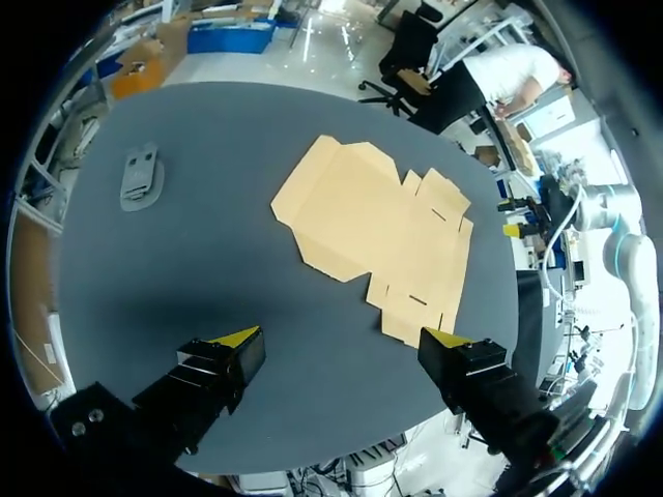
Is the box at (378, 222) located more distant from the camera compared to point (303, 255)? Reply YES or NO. YES.
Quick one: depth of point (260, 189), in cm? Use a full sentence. The estimated depth of point (260, 189) from the camera is 29.0 cm.
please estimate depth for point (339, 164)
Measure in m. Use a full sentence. Point (339, 164) lies at roughly 0.354 m from the camera.
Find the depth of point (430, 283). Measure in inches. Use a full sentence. Point (430, 283) has a depth from the camera of 15.3 in.
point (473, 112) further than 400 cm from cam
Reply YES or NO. NO.
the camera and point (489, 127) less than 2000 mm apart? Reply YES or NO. YES.
